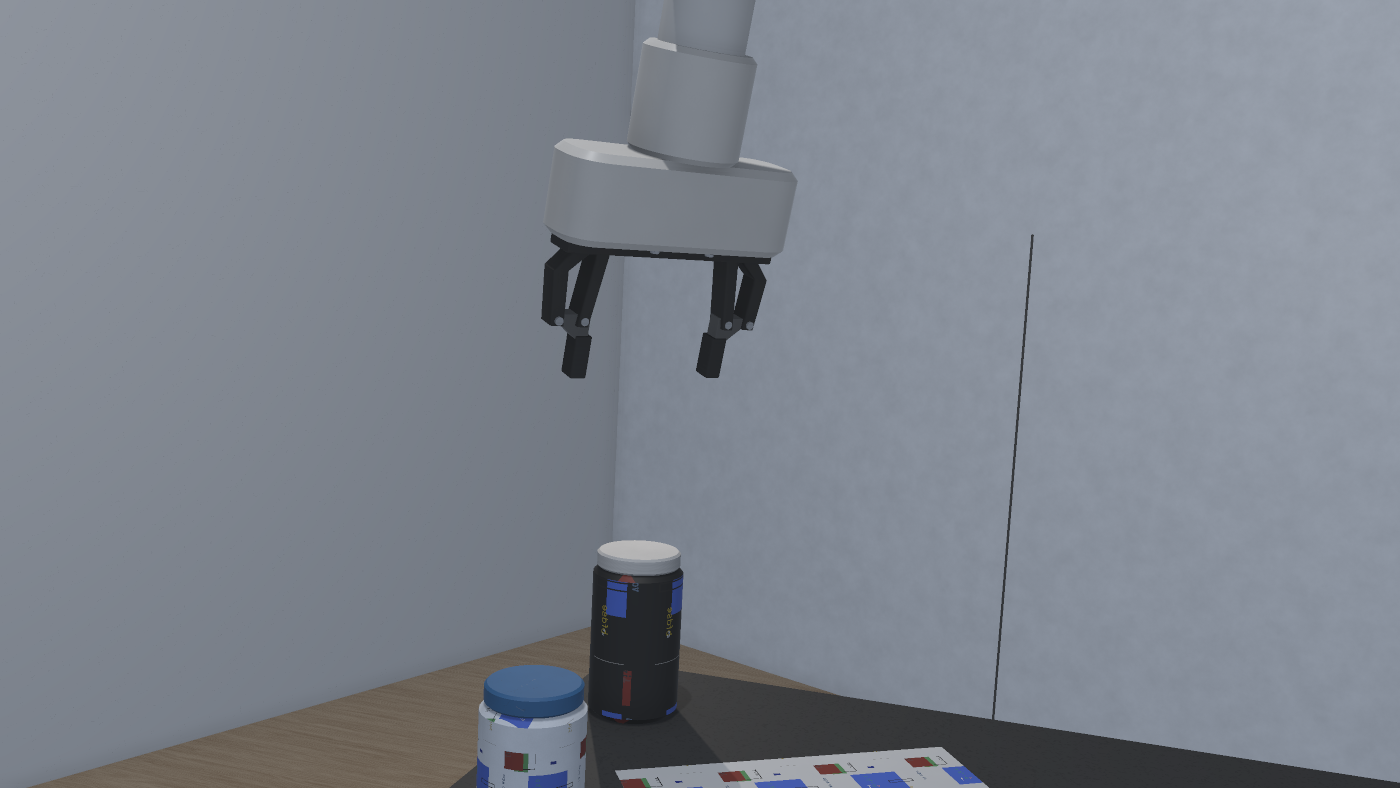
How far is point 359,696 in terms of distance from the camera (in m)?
3.614

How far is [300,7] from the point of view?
3247 millimetres

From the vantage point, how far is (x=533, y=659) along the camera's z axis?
400.6cm

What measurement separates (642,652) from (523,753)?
258mm

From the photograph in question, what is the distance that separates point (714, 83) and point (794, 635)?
3439 mm

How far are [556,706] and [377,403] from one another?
2.843 m

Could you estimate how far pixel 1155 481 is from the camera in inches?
124.23

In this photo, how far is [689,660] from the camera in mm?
4073

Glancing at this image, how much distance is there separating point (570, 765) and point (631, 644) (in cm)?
23.5

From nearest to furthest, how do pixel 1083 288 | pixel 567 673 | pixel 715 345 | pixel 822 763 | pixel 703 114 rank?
1. pixel 703 114
2. pixel 715 345
3. pixel 567 673
4. pixel 822 763
5. pixel 1083 288

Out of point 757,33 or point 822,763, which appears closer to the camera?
point 822,763

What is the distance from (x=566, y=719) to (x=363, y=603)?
2.915m

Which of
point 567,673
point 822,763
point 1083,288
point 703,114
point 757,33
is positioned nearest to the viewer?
point 703,114

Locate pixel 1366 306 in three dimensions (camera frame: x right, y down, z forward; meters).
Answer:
(1.519, -0.199, 2.822)

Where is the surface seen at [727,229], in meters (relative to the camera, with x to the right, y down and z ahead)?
(0.015, -0.088, 0.661)

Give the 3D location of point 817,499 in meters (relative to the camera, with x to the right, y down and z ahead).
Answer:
(0.364, 0.326, 3.832)

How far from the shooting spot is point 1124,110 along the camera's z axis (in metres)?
3.150

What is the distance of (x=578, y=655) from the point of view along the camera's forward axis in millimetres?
4067

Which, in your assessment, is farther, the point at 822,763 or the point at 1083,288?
the point at 1083,288

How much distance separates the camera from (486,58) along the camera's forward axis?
3.735 m

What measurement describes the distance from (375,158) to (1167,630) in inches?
97.43

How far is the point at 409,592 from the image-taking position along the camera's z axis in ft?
12.281
